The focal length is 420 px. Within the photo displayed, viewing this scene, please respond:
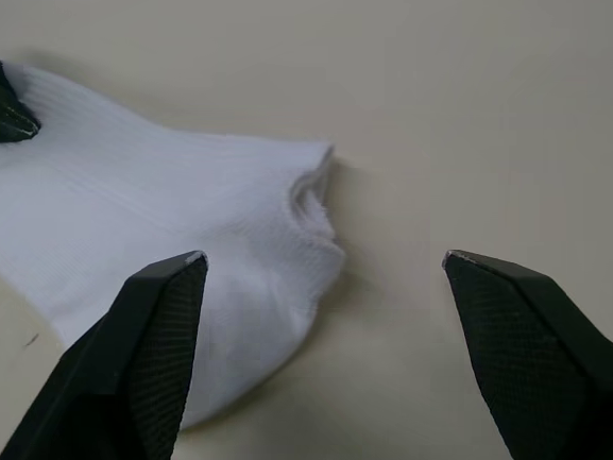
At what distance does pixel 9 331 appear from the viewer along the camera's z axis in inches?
5.41

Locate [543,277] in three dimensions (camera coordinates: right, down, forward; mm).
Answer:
(43, 9, 77)

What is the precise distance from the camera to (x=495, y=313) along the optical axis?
0.081m

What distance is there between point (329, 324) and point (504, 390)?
0.050 metres

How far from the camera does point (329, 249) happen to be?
12.4 cm

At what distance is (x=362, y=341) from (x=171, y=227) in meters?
0.079

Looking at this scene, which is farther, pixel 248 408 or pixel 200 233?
pixel 200 233

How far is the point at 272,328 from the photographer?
0.122 metres

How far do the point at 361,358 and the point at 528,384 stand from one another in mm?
48

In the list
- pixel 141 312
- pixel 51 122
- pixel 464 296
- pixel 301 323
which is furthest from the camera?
pixel 51 122

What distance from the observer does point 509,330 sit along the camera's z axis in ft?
0.249

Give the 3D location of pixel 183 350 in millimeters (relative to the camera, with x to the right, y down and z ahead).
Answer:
(-25, 24, 82)

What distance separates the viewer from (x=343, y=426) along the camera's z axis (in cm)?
10.0

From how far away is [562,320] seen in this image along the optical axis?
6.7 cm

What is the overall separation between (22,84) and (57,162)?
0.051 metres

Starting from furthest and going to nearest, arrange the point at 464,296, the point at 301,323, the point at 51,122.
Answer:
the point at 51,122
the point at 301,323
the point at 464,296

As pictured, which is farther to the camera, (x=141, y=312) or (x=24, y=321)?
(x=24, y=321)

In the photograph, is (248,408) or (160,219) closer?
(248,408)

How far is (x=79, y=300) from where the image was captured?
140 mm

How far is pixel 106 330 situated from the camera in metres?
0.063

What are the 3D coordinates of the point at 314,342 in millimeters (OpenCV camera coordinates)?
(2, 31, 116)

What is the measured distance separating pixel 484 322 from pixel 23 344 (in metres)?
0.140

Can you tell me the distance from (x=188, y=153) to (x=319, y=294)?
0.086 m
